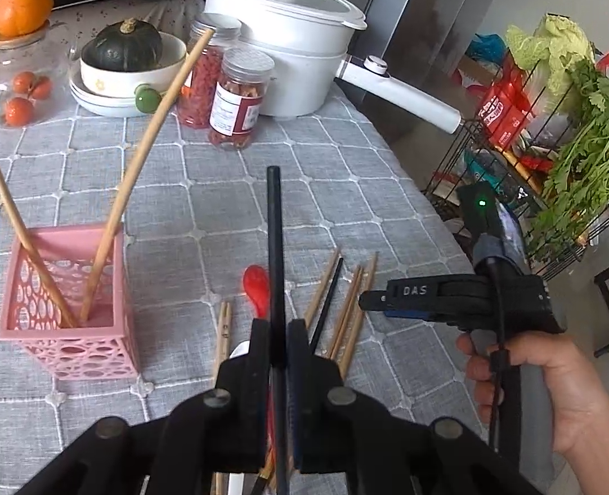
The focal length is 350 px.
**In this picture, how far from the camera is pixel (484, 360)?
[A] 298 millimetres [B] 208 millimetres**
[B] 208 millimetres

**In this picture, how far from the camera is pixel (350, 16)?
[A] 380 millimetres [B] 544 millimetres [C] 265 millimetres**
[A] 380 millimetres

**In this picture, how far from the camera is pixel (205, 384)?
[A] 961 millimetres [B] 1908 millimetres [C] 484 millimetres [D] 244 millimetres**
[D] 244 millimetres

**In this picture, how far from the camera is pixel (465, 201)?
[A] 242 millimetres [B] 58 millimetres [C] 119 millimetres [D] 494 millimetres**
[A] 242 millimetres

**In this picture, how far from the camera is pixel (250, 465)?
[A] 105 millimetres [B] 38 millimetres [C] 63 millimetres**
[C] 63 millimetres

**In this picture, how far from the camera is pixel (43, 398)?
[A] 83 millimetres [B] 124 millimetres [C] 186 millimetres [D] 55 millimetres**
[C] 186 millimetres

